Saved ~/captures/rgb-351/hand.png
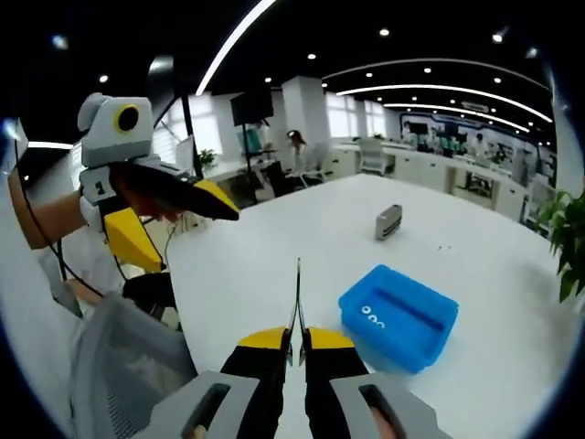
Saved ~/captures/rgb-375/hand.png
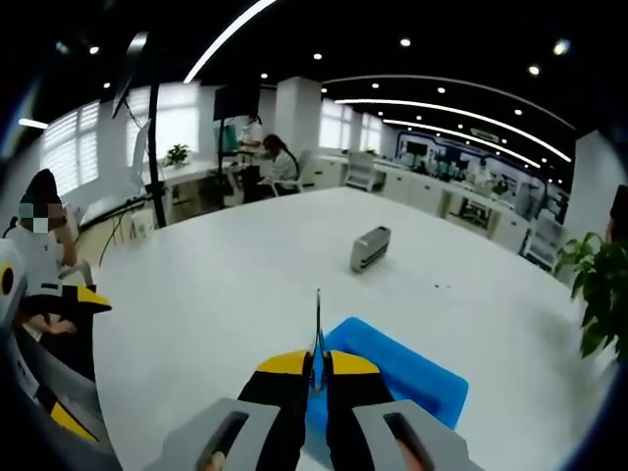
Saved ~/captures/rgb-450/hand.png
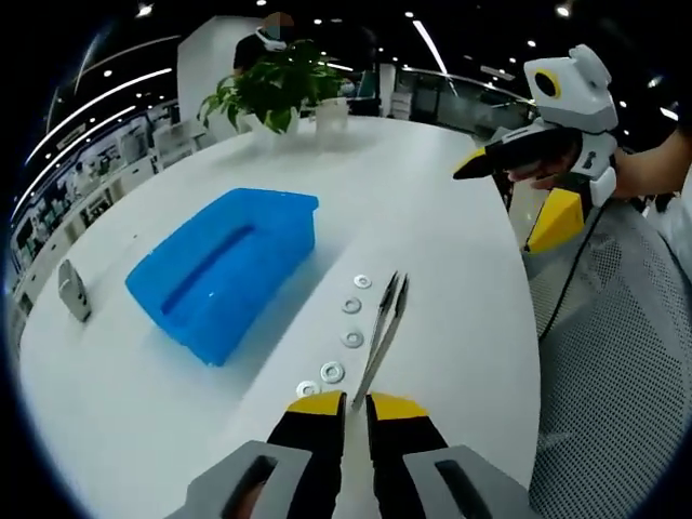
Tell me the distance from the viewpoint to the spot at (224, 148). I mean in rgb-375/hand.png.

149.2 centimeters

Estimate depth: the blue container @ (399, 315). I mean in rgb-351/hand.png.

27.3 centimeters

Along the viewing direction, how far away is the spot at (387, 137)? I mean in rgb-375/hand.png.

546.9 centimeters

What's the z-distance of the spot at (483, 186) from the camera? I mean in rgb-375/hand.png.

334.1 centimeters

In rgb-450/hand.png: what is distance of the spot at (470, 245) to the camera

25.3 centimeters

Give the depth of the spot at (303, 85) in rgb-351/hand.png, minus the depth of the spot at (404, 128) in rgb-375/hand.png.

-197.2 centimeters

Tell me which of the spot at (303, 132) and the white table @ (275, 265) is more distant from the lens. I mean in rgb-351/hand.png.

The spot at (303, 132)

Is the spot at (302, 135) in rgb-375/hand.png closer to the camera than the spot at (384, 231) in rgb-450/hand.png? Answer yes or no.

No

